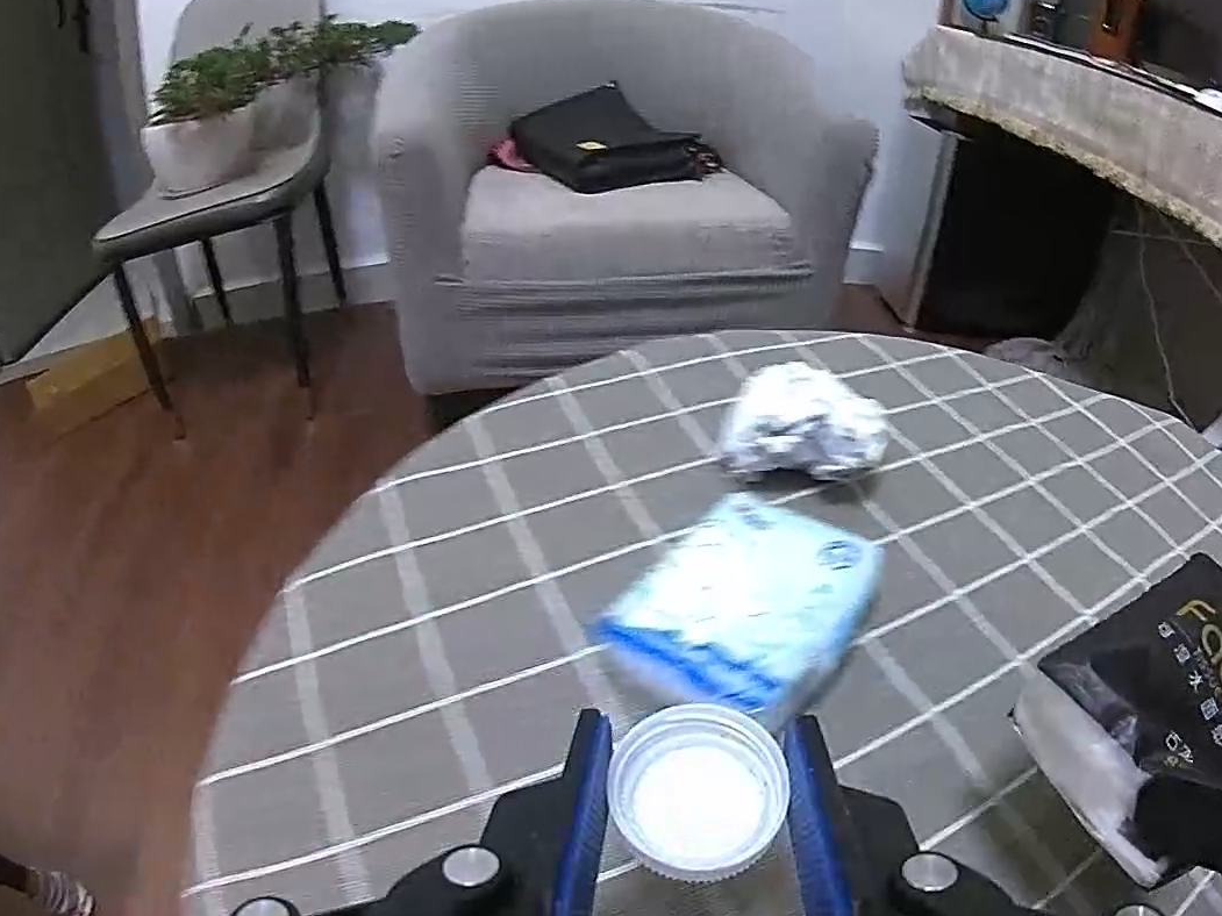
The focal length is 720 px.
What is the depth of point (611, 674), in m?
0.20
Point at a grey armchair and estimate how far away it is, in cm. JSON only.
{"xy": [517, 278], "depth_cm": 91.0}
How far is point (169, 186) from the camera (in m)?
0.89
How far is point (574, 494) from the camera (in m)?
0.26
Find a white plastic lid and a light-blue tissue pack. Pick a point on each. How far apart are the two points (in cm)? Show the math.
White plastic lid: pixel (699, 792), depth ≈ 11.8 cm
Light-blue tissue pack: pixel (744, 618), depth ≈ 19.7 cm
Offset in the image plane ≈ 2.6 cm
Depth offset = 19.7 - 11.8 = 7.9 cm
Distance = √(offset in the image plane² + depth offset²) = √(2.6² + 7.9²) = 8.3 cm
